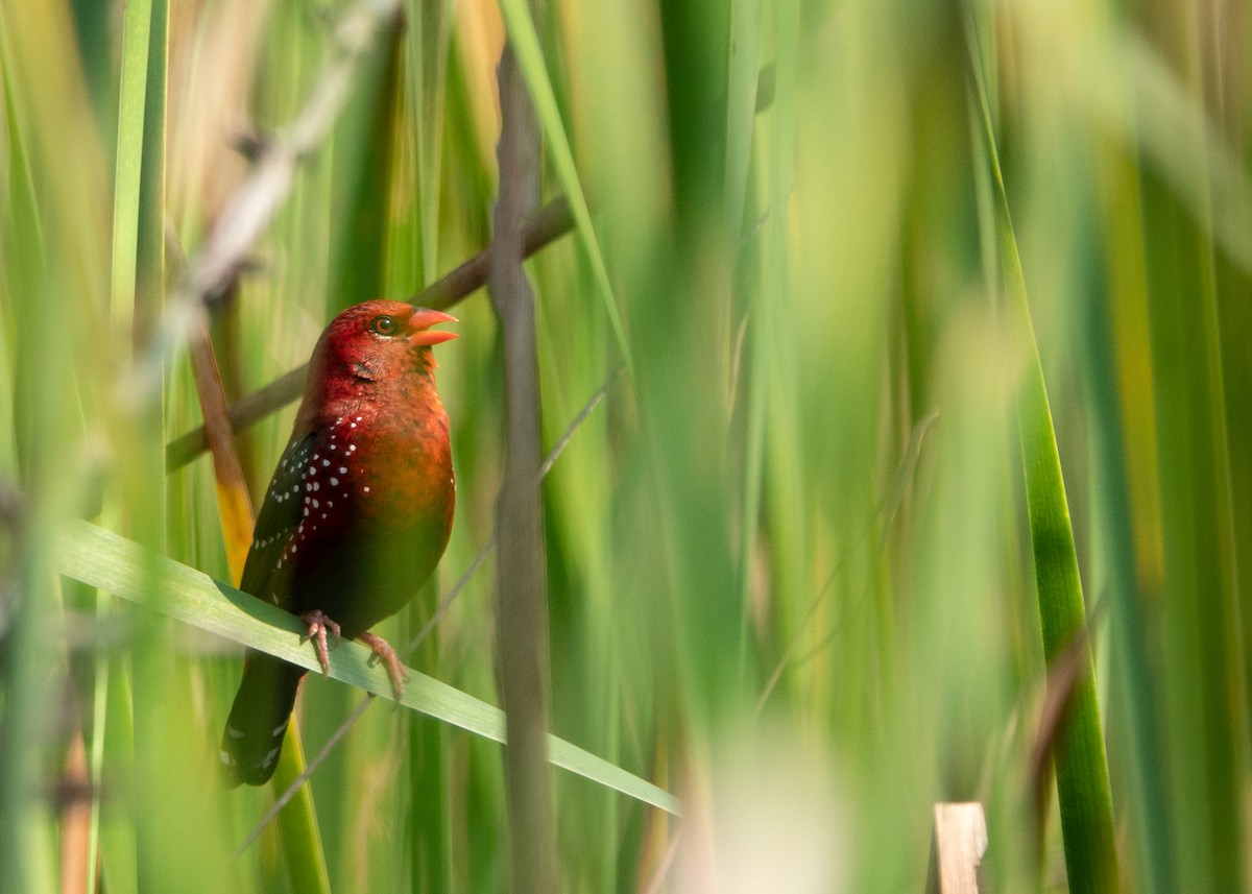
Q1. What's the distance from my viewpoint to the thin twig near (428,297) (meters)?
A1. 0.344 m.

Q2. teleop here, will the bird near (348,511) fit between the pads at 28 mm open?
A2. No.

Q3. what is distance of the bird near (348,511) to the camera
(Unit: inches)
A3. 14.9 in.

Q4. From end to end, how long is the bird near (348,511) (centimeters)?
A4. 10.6 cm.

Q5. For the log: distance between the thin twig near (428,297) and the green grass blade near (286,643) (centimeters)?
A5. 7.9 cm.

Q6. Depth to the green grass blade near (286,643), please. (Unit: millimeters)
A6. 300 mm.

